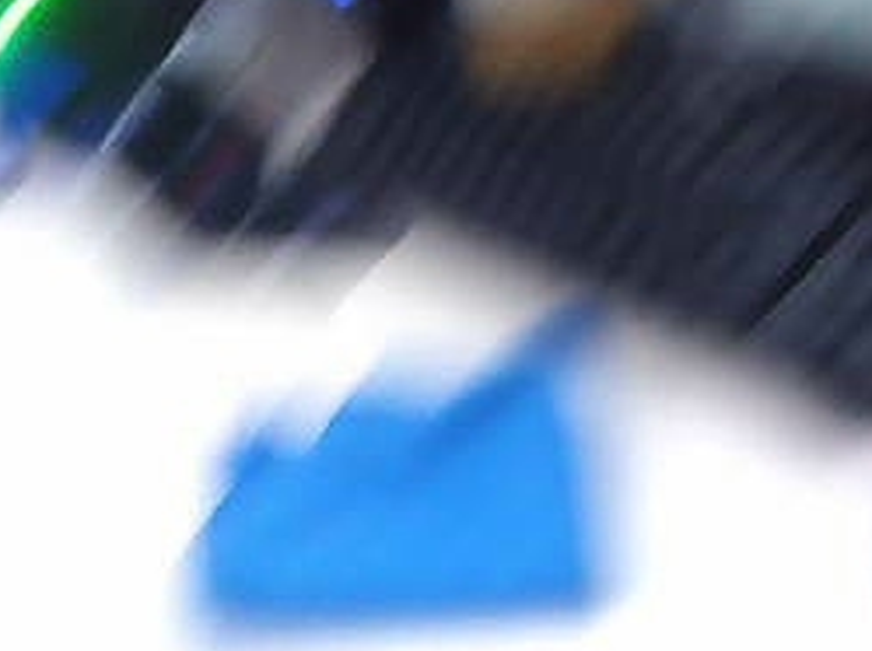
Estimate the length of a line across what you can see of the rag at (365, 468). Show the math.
Physical span ≈ 15.3 cm
Opposite edges: (227, 475), (590, 457)
Span in pixels = sqrt((590 - 227)^2 + (475 - 457)^2) = 363 px
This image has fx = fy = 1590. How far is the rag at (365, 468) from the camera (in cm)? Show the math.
Depth = focal length * physical span / span in pixels = 1590 * 15.3 / 363 = 67.0 cm
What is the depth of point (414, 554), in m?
0.63
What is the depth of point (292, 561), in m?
0.63
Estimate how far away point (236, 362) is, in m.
0.75
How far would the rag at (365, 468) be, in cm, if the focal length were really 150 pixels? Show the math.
Depth = focal length * physical span / span in pixels = 150 * 15.3 / 363 = 6.3 cm
